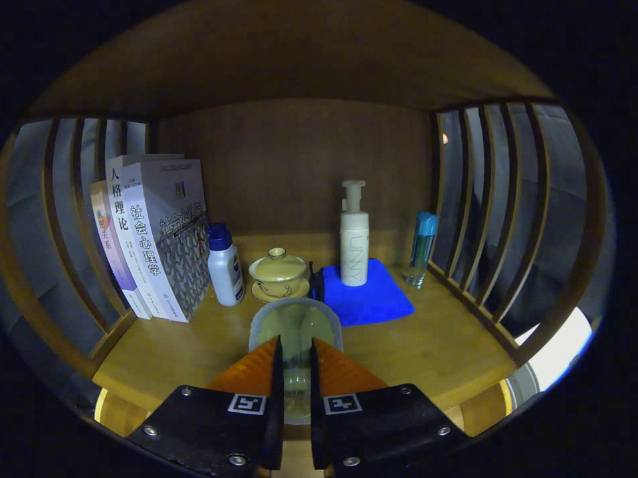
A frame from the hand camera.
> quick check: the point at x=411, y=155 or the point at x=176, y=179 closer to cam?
point at x=176, y=179
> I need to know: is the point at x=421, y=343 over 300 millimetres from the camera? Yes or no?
no
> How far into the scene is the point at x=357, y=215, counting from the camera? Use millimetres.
310
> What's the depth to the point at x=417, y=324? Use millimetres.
258
